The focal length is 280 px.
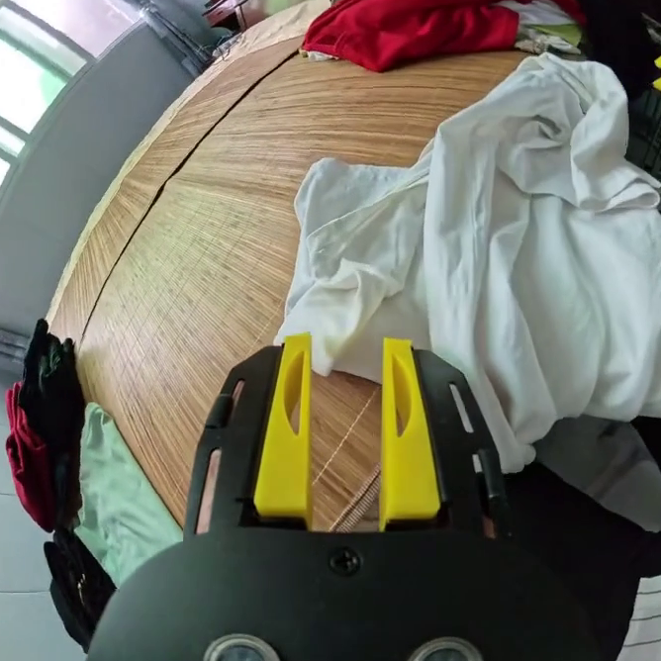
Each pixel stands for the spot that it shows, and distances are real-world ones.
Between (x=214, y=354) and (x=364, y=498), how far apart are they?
10.52 inches

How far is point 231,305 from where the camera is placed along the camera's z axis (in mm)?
382

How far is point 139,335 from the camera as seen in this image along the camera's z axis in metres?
0.49

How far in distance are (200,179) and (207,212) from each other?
0.16 meters

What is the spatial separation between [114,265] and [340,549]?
3.139 ft

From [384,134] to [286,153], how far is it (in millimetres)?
185

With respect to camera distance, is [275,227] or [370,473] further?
[275,227]

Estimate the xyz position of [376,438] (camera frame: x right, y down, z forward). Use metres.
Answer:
(0.041, 0.098, 0.238)

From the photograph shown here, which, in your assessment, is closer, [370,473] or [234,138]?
[370,473]

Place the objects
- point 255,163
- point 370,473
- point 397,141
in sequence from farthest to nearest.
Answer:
point 255,163 > point 397,141 > point 370,473

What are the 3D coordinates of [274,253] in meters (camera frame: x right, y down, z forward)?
(-0.077, -0.105, 0.371)

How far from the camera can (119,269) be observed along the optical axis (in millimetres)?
661

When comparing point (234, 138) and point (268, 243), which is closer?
point (268, 243)

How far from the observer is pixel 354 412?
25.6 centimetres

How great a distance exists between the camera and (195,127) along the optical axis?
2.549 feet

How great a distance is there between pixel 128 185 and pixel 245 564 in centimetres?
147.0

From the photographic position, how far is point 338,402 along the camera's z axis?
266 mm

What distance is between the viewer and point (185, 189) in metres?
0.60

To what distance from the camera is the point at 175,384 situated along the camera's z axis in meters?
0.39

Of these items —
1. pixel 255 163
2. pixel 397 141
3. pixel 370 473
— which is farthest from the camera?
pixel 255 163

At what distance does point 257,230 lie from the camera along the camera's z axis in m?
0.41

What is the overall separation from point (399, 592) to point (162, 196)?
0.90 m

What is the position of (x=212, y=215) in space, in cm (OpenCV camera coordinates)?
(-22.8, -22.2, 48.7)
